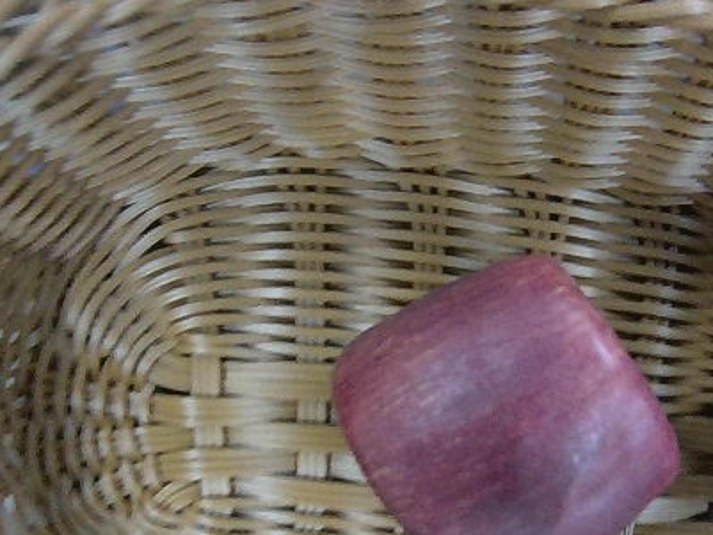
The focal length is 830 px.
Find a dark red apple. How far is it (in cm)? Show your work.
Position in the image: (507, 429)
Opposite edges: (383, 500), (626, 352)
Span in pixels = sqrt((626 - 383)**2 + (500 - 352)**2) = 285 px
Physical span ~ 6.1 cm
Depth = focal length * physical span / span in pixels = 830 * 6.1 / 285 = 17.8 cm
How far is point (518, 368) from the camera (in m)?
0.172
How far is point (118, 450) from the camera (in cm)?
23.8
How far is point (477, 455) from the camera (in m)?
0.173
